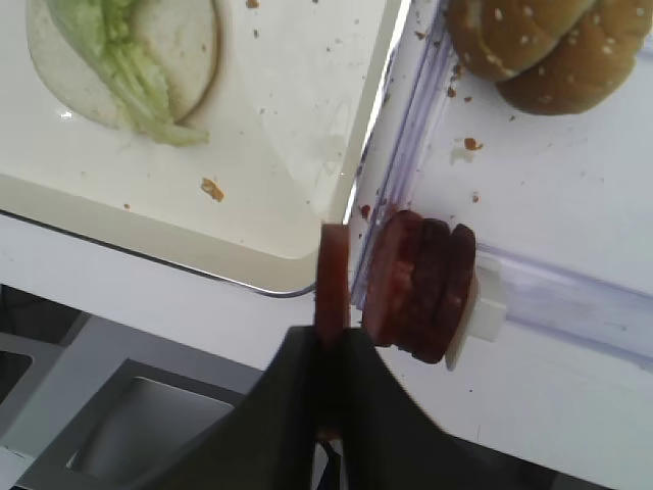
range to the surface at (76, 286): 28.6cm
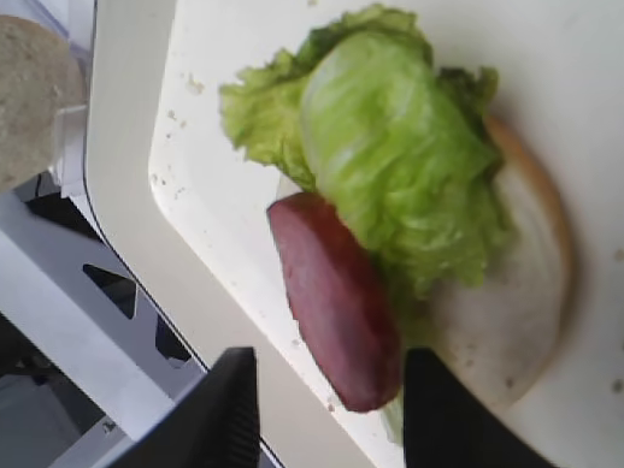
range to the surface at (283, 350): 23.3cm
